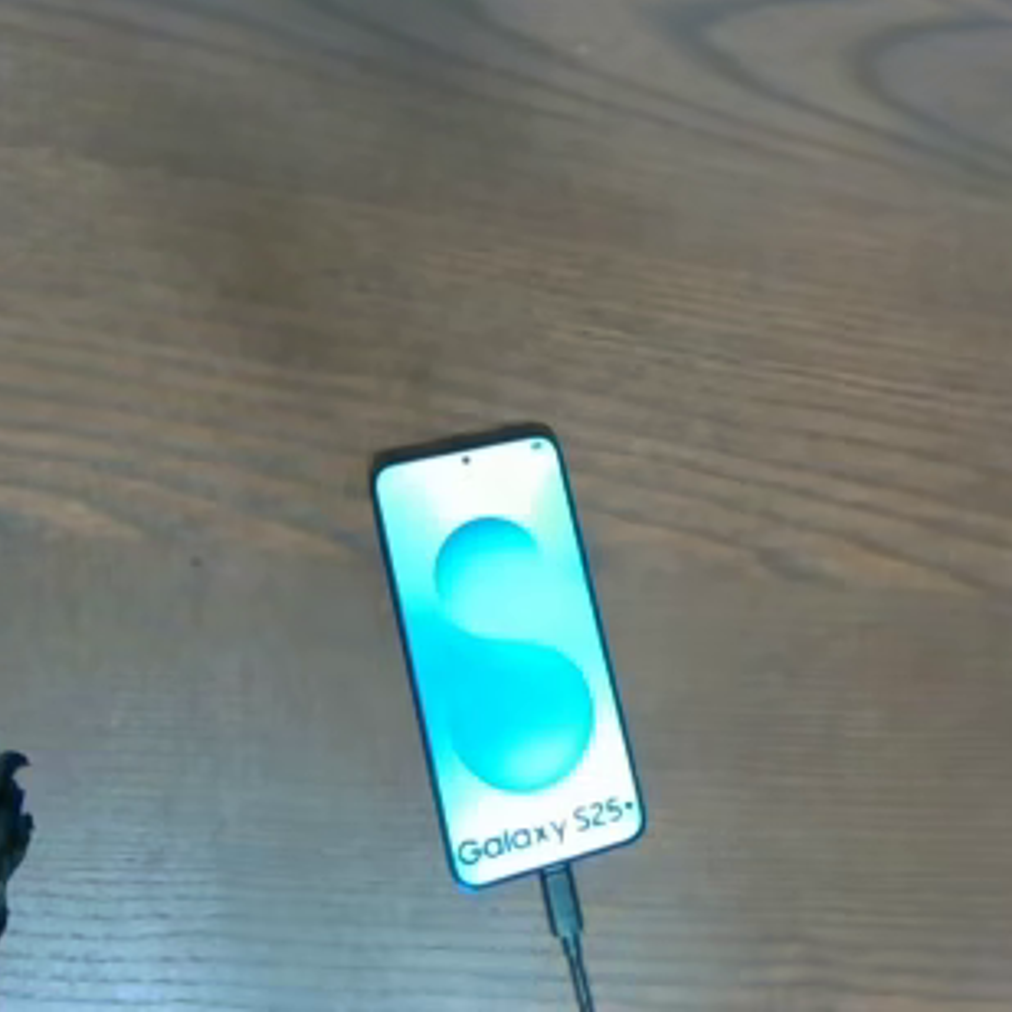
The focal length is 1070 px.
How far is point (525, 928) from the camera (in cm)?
38.7
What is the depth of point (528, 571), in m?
0.40
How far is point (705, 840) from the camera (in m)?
0.41
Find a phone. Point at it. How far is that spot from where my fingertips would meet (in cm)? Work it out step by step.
Where the fingertips would meet: pixel (528, 800), depth ≈ 9.5 cm
Phone: pixel (535, 777), depth ≈ 38.9 cm
Ahead = object depth − fingertip depth = 38.9 − 9.5 = 29.4 cm
Right of the fingertips ≈ -0.1 cm
Down from the fingertips ≈ 9.6 cm
Distance = √(ahead² + right² + down²) = √(29.4² + (-0.1)² + 9.6²) = 30.9 cm
